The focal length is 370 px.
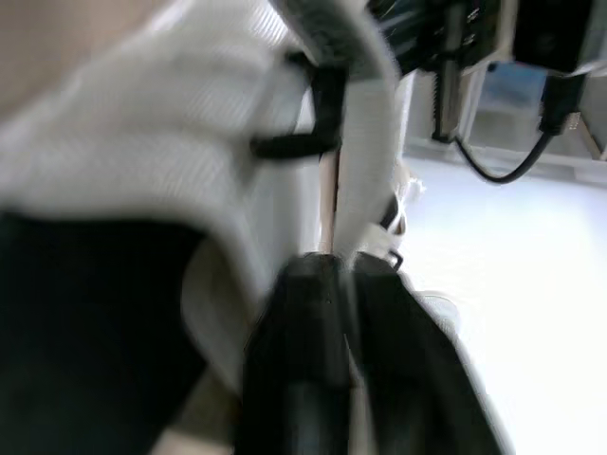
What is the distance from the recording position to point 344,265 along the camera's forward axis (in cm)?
8.1

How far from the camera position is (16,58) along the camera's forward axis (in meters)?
0.077

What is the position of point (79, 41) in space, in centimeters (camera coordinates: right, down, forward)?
(-5.4, -4.6, 9.0)

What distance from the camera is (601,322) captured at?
80.2 centimetres

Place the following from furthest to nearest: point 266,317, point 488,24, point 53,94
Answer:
point 488,24
point 53,94
point 266,317

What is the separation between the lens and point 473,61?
18.0cm

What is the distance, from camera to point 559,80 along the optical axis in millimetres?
168

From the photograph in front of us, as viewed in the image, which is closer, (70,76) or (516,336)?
(70,76)

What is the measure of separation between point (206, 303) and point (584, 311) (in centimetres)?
100.0

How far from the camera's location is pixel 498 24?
0.170 meters

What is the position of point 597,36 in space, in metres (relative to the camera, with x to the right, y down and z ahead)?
(0.120, -0.079, 0.149)

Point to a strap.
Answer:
(365, 170)

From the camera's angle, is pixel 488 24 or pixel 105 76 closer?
pixel 105 76

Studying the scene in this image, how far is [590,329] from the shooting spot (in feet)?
2.608

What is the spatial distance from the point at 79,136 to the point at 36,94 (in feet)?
0.039

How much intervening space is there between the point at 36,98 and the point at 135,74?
2.5 cm

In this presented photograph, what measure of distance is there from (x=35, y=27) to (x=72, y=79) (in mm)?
14

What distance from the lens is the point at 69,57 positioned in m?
0.089
